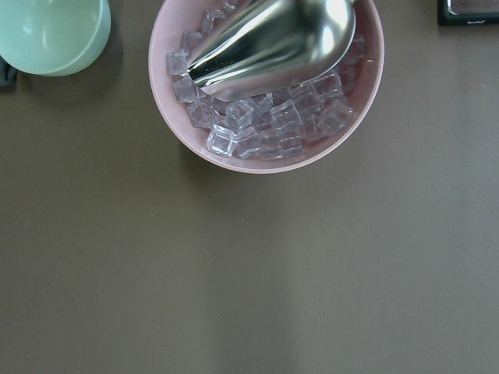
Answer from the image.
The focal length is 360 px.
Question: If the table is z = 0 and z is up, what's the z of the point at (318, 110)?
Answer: 5.5 cm

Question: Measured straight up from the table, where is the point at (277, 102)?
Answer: 5.2 cm

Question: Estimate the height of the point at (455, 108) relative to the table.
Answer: 0.0 cm

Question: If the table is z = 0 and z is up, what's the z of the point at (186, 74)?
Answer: 7.3 cm

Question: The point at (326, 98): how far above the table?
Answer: 5.6 cm

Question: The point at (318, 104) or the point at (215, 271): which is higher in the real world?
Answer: the point at (318, 104)

